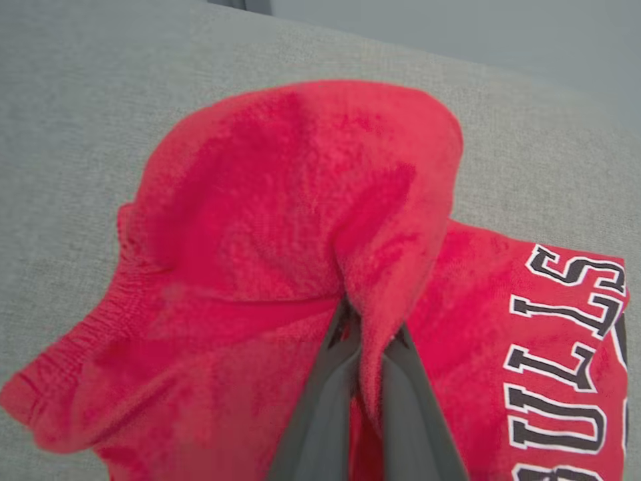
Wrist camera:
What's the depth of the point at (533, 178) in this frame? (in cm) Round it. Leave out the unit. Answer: 22
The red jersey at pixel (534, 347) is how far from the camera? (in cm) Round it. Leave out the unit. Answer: 15
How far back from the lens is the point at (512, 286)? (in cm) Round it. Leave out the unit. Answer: 17
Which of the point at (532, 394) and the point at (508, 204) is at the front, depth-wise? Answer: point at (532, 394)
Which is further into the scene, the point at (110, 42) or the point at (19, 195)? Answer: point at (110, 42)
